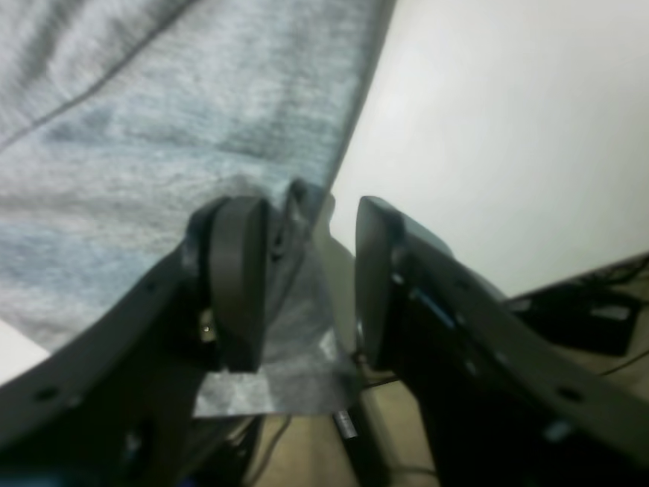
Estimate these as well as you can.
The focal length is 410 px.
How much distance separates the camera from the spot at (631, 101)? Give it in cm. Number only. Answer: 9.8
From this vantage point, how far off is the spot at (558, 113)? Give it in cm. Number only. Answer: 10.4
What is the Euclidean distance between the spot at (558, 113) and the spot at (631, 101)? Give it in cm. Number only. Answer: 1.6
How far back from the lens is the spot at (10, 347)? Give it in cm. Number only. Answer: 17.2
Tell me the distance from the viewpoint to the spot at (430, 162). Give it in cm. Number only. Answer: 11.5
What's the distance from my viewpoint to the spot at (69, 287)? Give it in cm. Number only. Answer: 13.4
